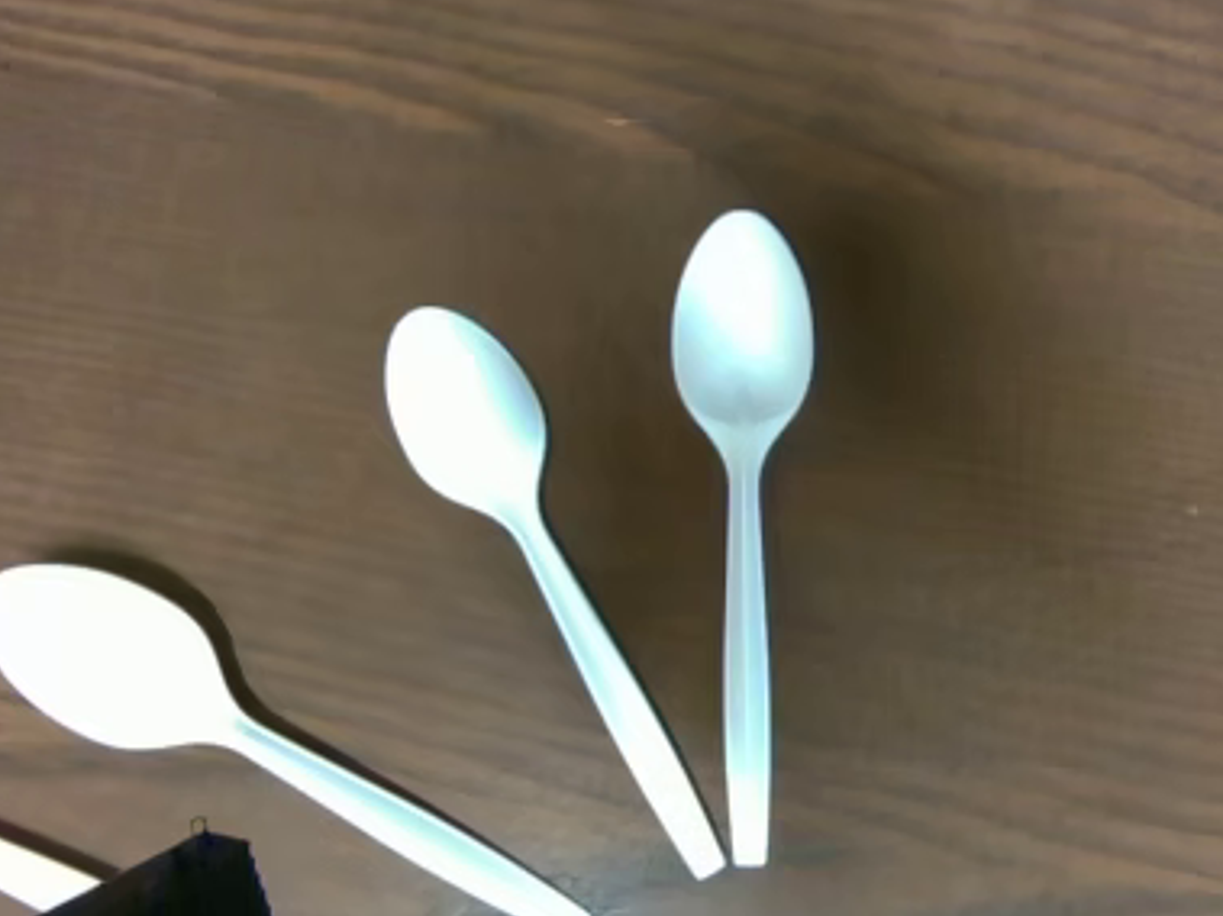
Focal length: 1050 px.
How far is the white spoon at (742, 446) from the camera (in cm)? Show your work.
Actual span ≈ 17.0 cm
Endpoints: (742, 211), (742, 862)
Apparent span = 862 − 211 = 651 px
Distance from the camera = focal length × actual span / apparent span = 1050 × 17.0 / 651 = 27.4 cm
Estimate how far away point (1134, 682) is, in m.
0.272
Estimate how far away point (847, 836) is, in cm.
26.2
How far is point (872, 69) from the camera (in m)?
0.305
